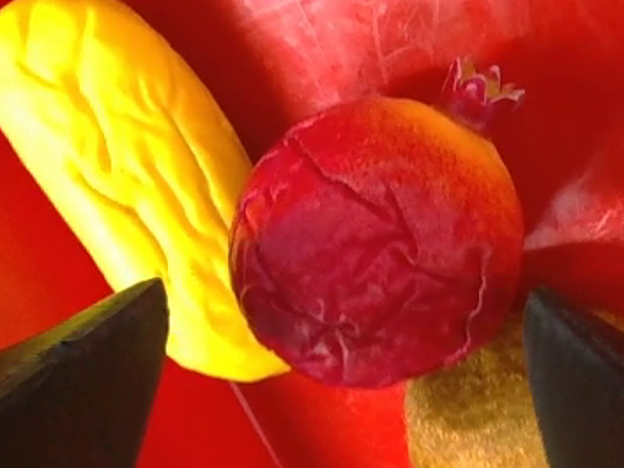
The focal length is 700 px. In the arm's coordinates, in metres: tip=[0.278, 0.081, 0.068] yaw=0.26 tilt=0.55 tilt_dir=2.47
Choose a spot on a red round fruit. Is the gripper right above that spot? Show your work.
Red round fruit: pixel (377, 239)
Where the gripper would land: (340, 299)
Gap right in the picture ≈ 0.010 m
Gap up in the picture ≈ 0.019 m
Picture right, in the arm's axes = (cos(yaw), sin(yaw)) = (cos(0.26), sin(0.26)) = (0.966, 0.257)
Picture up, in the arm's axes = (-sin(yaw), cos(yaw)) = (-0.257, 0.966)
Move = gap right · picture right + gap up · picture up = 0.010 · (0.966, 0.257) + 0.019 · (-0.257, 0.966) = (0.005, 0.021) m
Goal = tip + move = (0.278, 0.081) + (0.005, 0.021) = (0.283, 0.102) m
Distance to move = √(0.005² + 0.021²) = 0.022 m
Lined up (within 0.02 m)? 0.022 ≥ 0.02, so no
